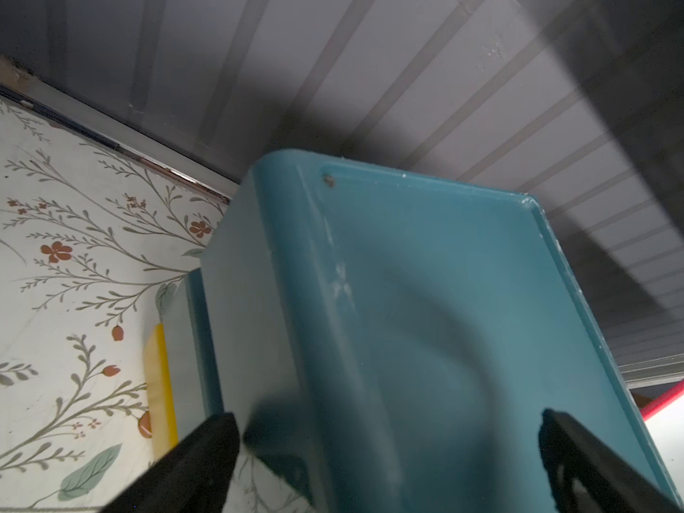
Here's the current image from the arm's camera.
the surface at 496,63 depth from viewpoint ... 22.9 cm
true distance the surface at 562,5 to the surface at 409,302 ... 23.5 cm
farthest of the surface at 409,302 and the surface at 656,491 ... the surface at 409,302
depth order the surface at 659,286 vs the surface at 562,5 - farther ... the surface at 659,286
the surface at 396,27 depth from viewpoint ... 22.2 cm
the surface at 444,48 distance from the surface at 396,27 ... 3.9 cm
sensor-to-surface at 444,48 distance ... 22.7 cm
